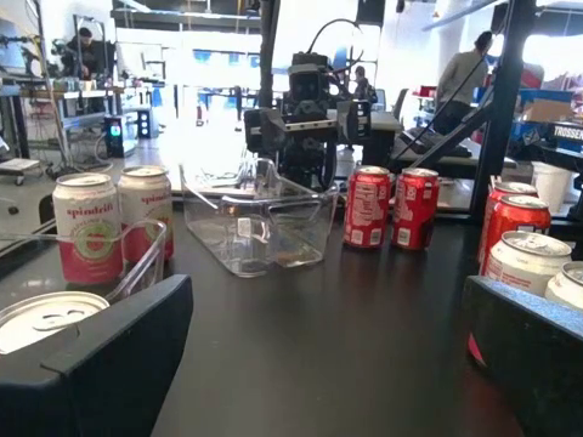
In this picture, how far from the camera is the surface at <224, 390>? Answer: ~31.1 cm
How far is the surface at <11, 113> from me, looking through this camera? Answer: ~333.9 cm
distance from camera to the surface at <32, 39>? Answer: ~322.9 cm
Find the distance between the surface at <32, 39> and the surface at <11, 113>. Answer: ~63.2 cm
